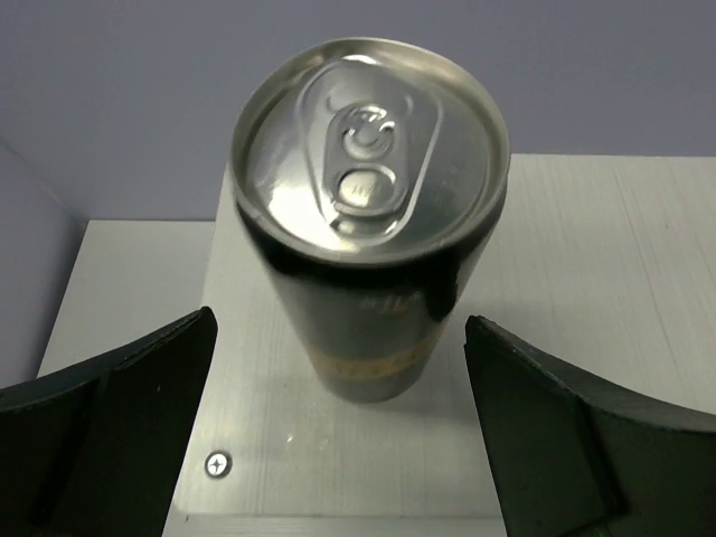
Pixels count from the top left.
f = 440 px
the tall black can at (369,281) camera depth: 0.078 metres.
additional distance point (161,286) beyond point (528,357): 0.503 metres.
closer to viewer point (243,339) vs point (526,387): Point (526,387).
depth reading for point (662,22): 0.374 metres.
point (521,376) camera distance: 0.098 metres.
camera depth of point (63,238): 0.633 metres.
point (243,339)–the tall black can at (369,281) distance: 0.152 metres.
